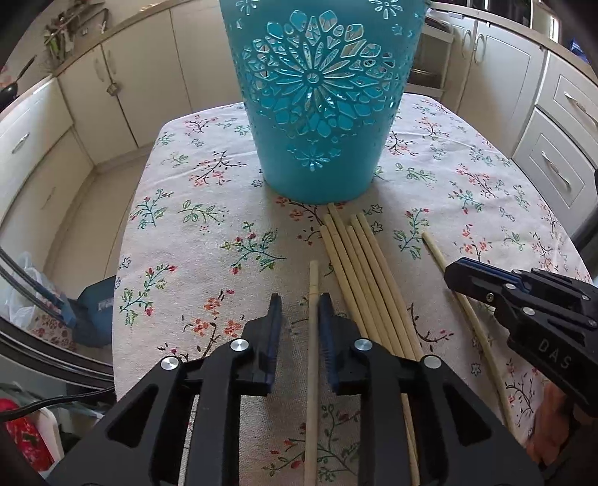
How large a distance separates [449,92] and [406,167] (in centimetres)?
89.5

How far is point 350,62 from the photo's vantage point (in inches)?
3.18

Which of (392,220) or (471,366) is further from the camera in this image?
(392,220)

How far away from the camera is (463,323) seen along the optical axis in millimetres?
113

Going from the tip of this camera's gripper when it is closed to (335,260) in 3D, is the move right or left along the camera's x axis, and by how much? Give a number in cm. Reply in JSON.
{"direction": "right", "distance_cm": 2.4}

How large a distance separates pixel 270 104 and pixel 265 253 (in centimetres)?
9.3

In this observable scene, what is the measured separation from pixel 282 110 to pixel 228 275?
0.105 meters

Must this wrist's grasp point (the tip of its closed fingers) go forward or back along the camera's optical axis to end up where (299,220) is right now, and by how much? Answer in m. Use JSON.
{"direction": "forward", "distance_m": 0.036}

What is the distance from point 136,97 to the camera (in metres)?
0.719

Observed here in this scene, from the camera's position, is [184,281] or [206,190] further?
[206,190]

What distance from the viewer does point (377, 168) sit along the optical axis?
20.1cm

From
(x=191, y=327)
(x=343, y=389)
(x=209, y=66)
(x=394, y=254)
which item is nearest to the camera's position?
(x=343, y=389)

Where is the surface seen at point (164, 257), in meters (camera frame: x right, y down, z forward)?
(-0.096, 0.011, 0.147)

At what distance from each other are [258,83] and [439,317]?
0.174 meters

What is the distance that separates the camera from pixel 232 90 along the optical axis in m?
0.842

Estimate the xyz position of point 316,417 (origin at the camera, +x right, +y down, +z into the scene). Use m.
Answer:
(0.009, 0.088, 0.091)

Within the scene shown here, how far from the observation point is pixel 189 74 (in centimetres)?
72.3

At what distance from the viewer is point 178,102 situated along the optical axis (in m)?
0.822

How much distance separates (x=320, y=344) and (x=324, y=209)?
9.8 centimetres

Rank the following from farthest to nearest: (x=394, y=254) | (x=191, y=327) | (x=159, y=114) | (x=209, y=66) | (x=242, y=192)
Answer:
1. (x=159, y=114)
2. (x=209, y=66)
3. (x=242, y=192)
4. (x=394, y=254)
5. (x=191, y=327)

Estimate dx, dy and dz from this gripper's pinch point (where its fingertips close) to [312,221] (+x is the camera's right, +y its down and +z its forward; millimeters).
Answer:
(11, -50, 35)

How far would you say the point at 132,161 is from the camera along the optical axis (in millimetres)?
989

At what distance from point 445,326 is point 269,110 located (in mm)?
167

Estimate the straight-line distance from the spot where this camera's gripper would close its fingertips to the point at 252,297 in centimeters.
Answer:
2.6

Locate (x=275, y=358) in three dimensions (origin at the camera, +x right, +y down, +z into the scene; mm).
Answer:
(-8, 43, 77)

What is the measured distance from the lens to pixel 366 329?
0.119 m

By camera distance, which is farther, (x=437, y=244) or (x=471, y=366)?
(x=437, y=244)
